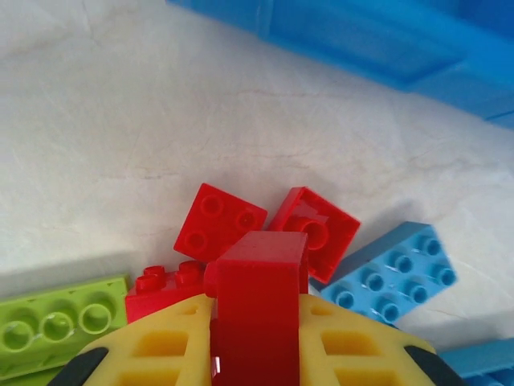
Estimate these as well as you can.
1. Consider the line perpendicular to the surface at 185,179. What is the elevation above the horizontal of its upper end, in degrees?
about 90°
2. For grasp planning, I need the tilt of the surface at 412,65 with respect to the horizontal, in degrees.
about 86°
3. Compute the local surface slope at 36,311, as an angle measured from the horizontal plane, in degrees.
about 2°
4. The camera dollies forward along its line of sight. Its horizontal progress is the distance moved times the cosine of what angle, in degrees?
about 82°
